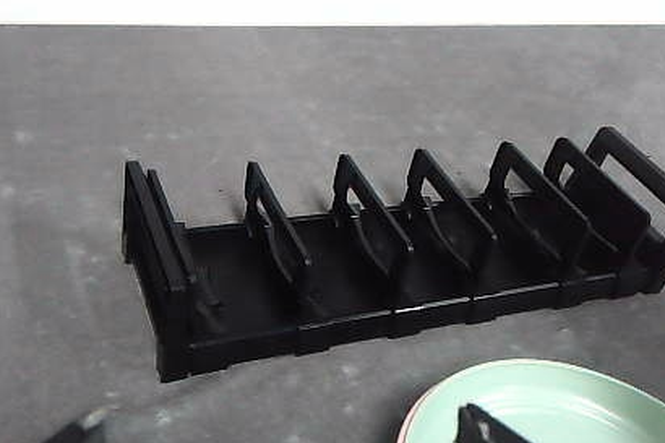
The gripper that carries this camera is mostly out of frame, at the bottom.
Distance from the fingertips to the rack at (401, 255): 34.5 centimetres.
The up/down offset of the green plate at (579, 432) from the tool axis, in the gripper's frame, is 19.1 centimetres down.
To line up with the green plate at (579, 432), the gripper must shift right.
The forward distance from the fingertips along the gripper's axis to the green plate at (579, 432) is 28.3 centimetres.
